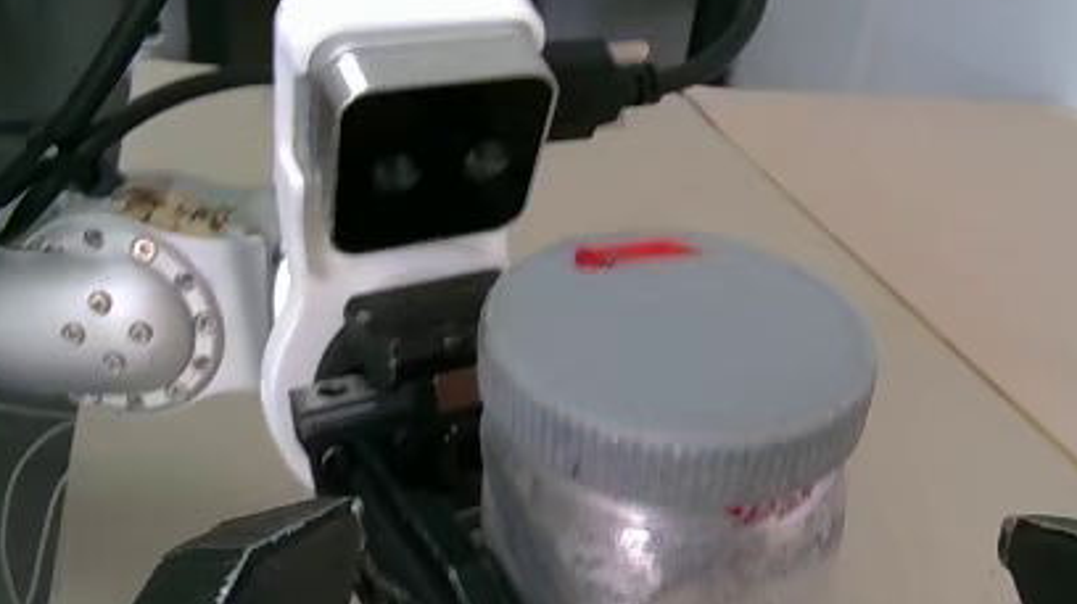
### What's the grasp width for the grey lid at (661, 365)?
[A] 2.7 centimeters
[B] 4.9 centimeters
B

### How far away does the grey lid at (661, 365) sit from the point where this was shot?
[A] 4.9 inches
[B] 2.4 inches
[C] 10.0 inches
A

